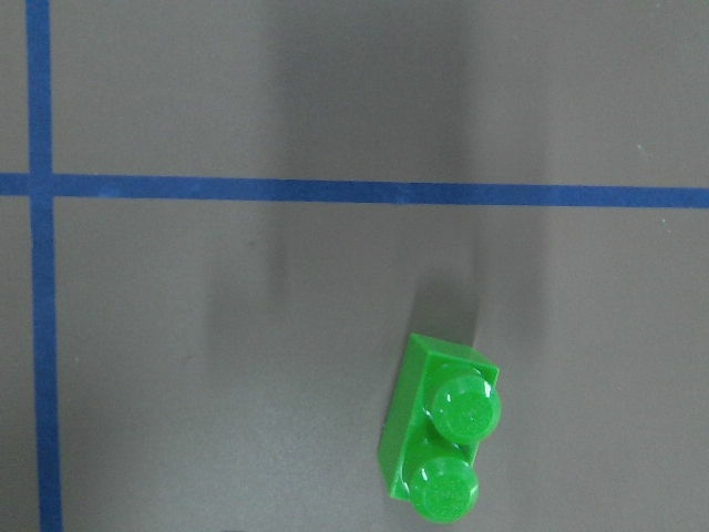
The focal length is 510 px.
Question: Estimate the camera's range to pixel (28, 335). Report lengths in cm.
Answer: Approximately 22.7 cm

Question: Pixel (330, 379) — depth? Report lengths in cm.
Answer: Approximately 23.9 cm

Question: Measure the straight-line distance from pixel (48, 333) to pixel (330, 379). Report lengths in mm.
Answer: Approximately 128 mm

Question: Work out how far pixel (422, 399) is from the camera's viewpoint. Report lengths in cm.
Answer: Approximately 20.6 cm

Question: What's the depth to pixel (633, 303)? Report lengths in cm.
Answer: Approximately 24.9 cm

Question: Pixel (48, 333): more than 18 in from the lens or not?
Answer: No

